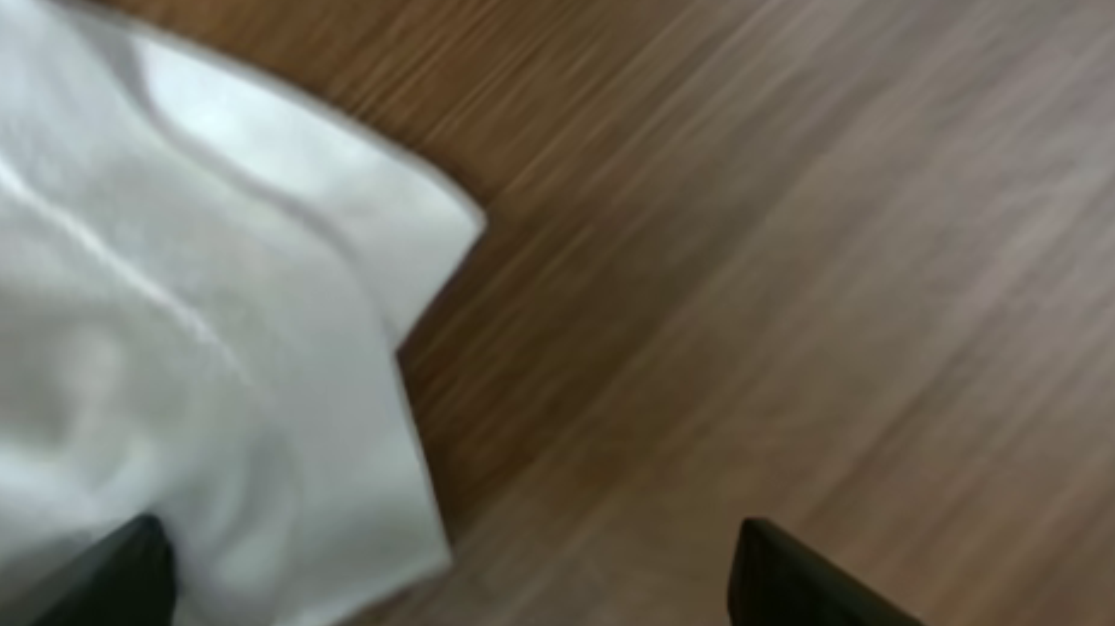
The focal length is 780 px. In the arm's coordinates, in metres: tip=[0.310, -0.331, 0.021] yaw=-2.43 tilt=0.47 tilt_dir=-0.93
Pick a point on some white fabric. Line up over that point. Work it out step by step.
White fabric: at (68, 266)
Going straight down, the gripper lands at: (445, 497)
Gap right in the picture ≈ -0.055 m
Gap up in the picture ≈ 0.036 m
Picture right, in the arm's axes = (cos(yaw), sin(yaw)) = (cos(-2.43), sin(-2.43)) = (-0.757, -0.653)
Picture up, in the arm's axes = (-sin(yaw), cos(yaw)) = (0.653, -0.757)
Move = gap right · picture right + gap up · picture up = -0.055 · (-0.757, -0.653) + 0.036 · (0.653, -0.757) = (0.065, 0.009) m
Goal = tip + move = (0.310, -0.331) + (0.065, 0.009) = (0.375, -0.322) m
Length of the move = √(0.065² + 0.009²) = 0.066 m
Lined up already (within 0.02 m)? 0.066 ≥ 0.02, so no
